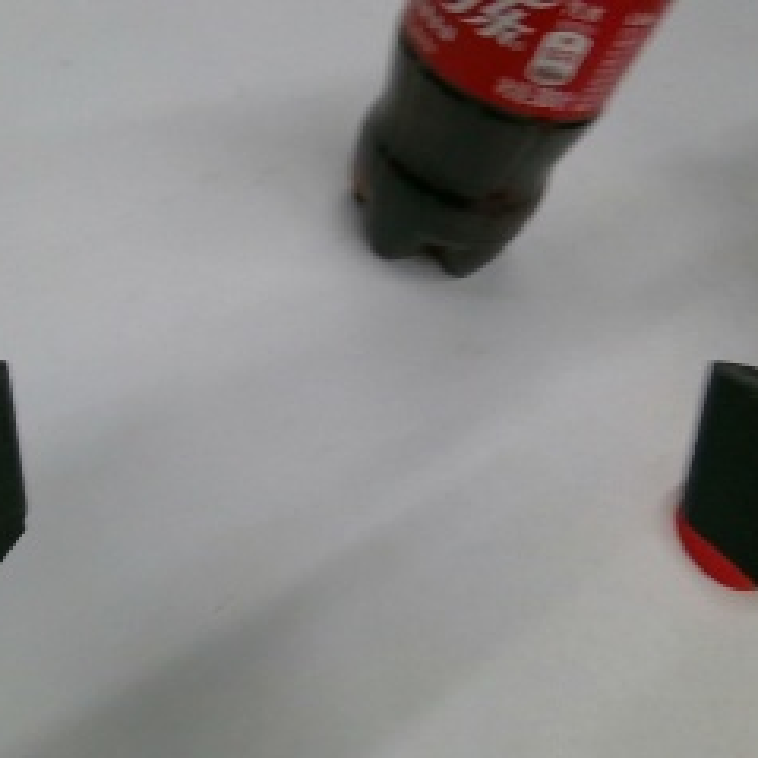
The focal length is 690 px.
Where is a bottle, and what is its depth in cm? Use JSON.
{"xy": [510, 67], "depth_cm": 16.9}
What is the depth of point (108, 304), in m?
0.193
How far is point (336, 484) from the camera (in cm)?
17.9
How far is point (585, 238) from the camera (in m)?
0.258
